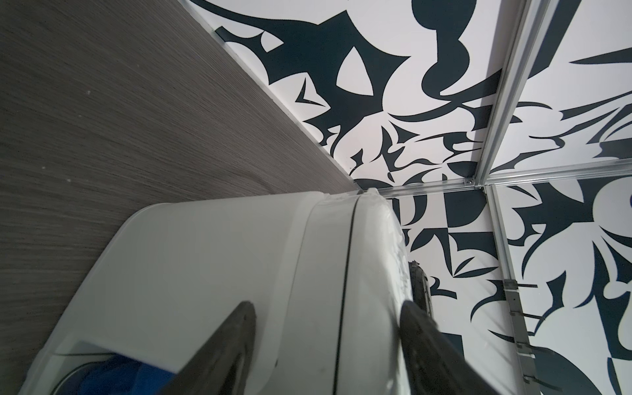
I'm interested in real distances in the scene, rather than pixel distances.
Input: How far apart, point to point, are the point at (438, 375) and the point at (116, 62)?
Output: 314 mm
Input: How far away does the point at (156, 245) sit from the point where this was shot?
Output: 165 mm
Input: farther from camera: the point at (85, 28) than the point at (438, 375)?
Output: yes
